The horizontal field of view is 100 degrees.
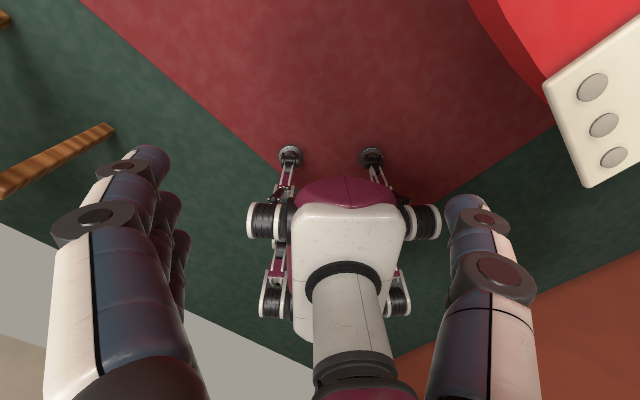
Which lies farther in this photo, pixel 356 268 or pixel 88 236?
pixel 356 268

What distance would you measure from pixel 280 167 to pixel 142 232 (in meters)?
1.037

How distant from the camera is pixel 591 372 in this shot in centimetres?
132.0

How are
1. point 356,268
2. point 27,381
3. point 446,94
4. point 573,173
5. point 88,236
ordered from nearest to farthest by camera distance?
point 88,236
point 356,268
point 446,94
point 573,173
point 27,381

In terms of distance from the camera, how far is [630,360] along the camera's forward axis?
1260 mm

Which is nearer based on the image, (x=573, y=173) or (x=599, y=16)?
(x=599, y=16)

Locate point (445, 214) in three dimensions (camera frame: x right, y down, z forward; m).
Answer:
(0.064, 0.007, 0.136)

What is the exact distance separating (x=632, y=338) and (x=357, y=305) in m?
1.681

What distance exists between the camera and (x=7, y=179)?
0.648 m

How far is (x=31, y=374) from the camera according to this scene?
1.672 metres

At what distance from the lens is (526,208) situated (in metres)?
1.281

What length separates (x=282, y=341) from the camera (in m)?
1.851

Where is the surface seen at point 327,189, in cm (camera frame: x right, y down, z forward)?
(1.8, -2.5, 63.1)

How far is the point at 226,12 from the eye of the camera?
0.802 m

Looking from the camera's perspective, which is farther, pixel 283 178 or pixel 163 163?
pixel 283 178

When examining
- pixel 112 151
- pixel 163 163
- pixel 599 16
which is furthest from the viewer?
pixel 112 151

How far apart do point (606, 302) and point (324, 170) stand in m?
1.695

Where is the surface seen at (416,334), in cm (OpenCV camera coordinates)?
(67.6, 94.2, 186.7)

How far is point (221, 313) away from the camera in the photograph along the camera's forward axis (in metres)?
1.648

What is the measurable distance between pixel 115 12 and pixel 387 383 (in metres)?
1.167

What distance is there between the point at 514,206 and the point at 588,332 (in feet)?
2.771

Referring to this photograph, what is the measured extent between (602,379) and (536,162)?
3.676 ft

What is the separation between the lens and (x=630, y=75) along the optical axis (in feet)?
0.706
